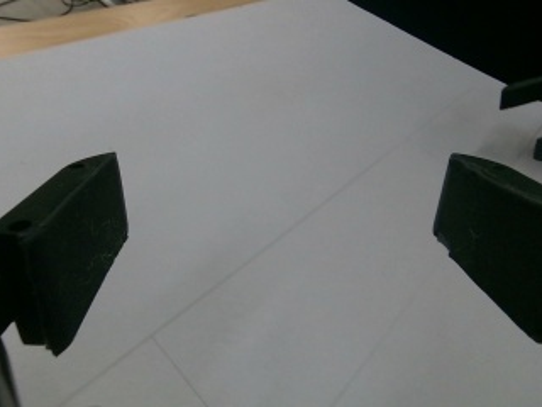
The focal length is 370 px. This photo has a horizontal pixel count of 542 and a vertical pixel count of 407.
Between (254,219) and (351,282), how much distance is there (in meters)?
0.080

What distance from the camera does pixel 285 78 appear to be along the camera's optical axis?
0.407 meters

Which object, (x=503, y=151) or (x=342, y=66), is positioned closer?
(x=503, y=151)

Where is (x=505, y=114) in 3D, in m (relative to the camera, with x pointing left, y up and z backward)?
(-0.289, 0.110, -0.462)

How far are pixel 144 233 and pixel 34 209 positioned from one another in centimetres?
17.8

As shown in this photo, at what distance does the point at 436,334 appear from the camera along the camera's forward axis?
0.239 metres

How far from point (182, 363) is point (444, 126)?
0.366 meters

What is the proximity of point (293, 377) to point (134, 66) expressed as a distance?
320 mm

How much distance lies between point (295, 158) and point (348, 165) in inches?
1.90

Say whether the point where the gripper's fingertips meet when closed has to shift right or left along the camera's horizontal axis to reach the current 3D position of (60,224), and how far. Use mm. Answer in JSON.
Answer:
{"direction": "left", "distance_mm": 41}

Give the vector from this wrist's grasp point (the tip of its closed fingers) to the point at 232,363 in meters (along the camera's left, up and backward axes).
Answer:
(0.021, -0.092, -0.091)

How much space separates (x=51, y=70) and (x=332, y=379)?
1.150ft

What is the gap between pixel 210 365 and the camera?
19.6 centimetres

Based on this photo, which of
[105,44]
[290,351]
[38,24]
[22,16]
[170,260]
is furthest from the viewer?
[22,16]

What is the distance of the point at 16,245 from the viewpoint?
0.197 feet

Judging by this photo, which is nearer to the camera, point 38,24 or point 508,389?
point 508,389

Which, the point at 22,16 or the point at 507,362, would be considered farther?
the point at 22,16

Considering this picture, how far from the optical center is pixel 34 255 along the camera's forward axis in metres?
0.062

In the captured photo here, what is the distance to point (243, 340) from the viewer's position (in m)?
0.209

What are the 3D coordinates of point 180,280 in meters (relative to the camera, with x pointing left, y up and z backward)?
(0.056, -0.047, -0.223)

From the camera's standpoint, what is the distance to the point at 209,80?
1.223 feet

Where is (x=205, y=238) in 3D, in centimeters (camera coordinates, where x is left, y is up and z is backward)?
(4.4, -2.3, -24.8)

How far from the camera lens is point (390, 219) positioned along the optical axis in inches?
11.72

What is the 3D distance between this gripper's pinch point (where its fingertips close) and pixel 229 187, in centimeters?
17.8

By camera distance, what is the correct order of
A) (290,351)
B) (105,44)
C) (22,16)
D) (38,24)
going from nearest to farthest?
(290,351) < (105,44) < (38,24) < (22,16)

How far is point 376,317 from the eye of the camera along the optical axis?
9.35 inches

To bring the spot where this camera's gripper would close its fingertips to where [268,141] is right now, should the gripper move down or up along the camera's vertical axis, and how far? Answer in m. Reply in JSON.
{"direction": "up", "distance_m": 0.051}
